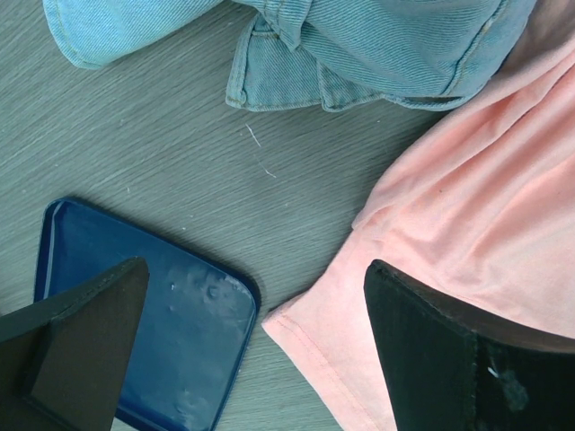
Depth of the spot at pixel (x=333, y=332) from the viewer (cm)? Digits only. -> 26.4
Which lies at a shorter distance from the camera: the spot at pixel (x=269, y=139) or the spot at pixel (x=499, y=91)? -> spot at pixel (x=499, y=91)
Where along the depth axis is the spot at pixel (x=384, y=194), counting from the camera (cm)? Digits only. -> 21.5
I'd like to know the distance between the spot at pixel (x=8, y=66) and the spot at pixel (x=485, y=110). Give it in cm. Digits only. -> 32.1
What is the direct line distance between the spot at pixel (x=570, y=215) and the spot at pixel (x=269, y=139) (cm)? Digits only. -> 16.3
